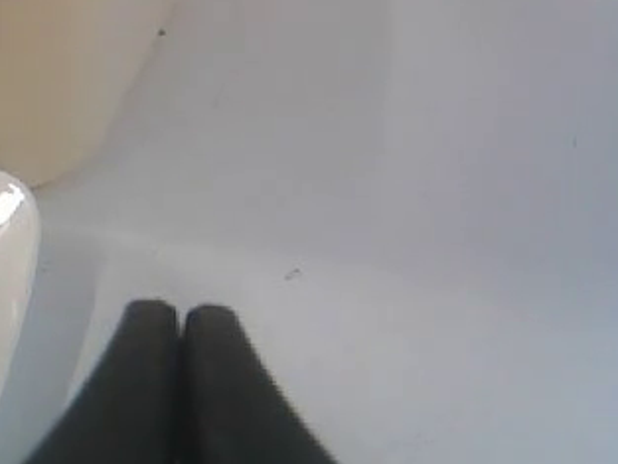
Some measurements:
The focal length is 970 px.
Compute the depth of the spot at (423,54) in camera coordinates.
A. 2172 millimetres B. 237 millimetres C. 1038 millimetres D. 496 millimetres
D

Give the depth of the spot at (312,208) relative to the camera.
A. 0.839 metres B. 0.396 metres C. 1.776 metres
B

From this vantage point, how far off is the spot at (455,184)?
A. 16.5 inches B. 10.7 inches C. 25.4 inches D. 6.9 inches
A

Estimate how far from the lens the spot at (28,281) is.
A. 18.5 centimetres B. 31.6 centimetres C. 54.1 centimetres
B

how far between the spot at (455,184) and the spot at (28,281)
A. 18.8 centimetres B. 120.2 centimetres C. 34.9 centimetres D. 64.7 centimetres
A

